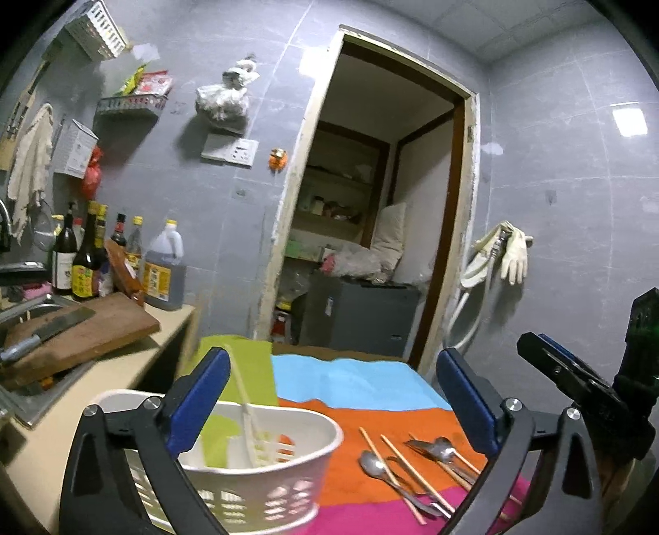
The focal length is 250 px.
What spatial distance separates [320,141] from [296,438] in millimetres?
2245

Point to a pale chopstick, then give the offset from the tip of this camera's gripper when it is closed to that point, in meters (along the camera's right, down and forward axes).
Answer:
(241, 387), offset (-0.140, 0.136, 0.221)

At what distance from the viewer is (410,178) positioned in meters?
1.72

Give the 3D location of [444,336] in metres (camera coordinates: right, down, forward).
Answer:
(0.419, 0.218, 0.854)

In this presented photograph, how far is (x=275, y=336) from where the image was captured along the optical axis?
5.748ft

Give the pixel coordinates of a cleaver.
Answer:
(45, 331)

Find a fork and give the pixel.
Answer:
[428,446]

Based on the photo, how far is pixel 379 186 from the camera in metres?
2.07

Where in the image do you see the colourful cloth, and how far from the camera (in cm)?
(371, 387), 46.4 cm

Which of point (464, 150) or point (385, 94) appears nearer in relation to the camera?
point (464, 150)

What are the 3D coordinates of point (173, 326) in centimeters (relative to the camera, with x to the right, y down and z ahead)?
(-39.0, 12.0, 53.2)

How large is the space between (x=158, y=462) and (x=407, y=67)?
1352mm

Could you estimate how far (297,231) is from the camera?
207.9 centimetres

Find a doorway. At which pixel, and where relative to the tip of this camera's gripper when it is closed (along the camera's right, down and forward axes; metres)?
[366, 231], offset (0.301, -0.430, 1.991)

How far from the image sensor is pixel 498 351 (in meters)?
0.79

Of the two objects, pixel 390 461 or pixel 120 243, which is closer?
pixel 390 461

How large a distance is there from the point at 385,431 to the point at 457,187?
1.03 meters

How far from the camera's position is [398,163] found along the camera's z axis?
1934 mm

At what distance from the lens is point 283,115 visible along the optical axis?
0.70m

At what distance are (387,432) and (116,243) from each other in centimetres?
78.6

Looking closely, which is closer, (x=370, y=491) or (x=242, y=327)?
(x=370, y=491)

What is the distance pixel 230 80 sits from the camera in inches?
21.86

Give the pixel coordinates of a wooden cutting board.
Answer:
(82, 333)
